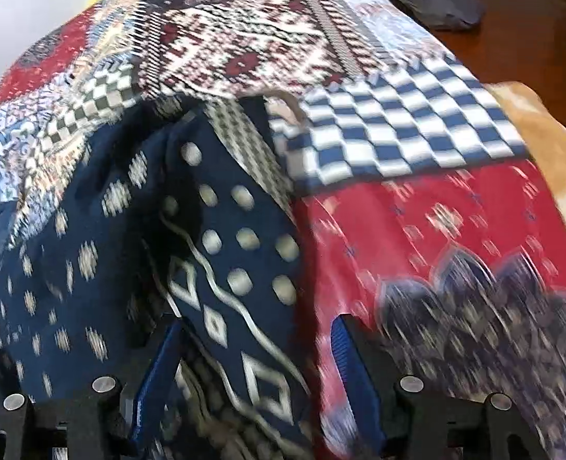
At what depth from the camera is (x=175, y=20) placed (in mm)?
288

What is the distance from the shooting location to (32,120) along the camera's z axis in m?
0.348

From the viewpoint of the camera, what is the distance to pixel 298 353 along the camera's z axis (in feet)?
0.361

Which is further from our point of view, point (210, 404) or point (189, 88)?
point (189, 88)

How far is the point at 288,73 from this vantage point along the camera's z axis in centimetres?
23.1

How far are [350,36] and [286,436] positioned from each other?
0.269 meters

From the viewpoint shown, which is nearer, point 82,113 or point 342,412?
point 342,412

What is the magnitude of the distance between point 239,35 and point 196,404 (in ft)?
1.015

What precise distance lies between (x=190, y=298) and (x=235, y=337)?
1.02 inches

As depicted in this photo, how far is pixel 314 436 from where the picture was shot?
101 millimetres

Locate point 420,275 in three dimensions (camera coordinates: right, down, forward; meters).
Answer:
(0.050, 0.016, 0.108)

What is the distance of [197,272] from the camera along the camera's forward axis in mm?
125

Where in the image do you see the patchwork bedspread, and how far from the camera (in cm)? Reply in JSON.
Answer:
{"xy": [446, 222], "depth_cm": 11.5}

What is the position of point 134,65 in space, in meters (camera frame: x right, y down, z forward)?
(-0.146, -0.170, 0.267)

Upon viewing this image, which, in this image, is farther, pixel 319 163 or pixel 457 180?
pixel 319 163

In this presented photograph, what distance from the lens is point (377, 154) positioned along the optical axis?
0.145 meters

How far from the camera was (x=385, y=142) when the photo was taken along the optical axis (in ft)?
0.485
